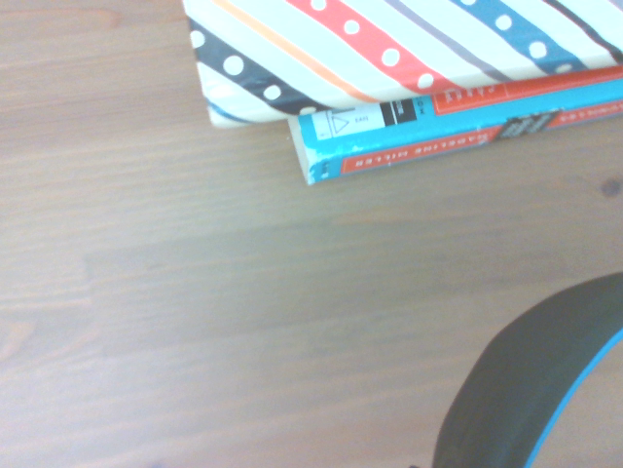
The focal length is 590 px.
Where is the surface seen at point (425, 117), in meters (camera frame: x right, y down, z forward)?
(0.043, -0.045, 0.225)

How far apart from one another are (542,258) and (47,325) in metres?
0.22

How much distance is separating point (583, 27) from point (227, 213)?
151mm

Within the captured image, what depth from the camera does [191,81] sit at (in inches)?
10.16

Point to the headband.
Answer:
[545,391]

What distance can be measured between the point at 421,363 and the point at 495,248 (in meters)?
0.06

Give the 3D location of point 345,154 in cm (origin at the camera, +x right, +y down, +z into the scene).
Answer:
(1.3, -3.1, 22.3)

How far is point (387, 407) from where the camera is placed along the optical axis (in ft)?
0.85

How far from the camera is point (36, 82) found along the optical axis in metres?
0.25

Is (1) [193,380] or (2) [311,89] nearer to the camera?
(2) [311,89]

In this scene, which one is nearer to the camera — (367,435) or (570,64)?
(570,64)

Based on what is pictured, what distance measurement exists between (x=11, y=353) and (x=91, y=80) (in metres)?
0.12

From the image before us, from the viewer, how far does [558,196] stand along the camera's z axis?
27.0cm

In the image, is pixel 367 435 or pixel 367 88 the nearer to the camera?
pixel 367 88

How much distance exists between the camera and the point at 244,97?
18.7 cm

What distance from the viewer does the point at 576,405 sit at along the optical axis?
26.6 centimetres

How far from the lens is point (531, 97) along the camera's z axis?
231 mm

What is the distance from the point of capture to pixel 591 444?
0.872ft
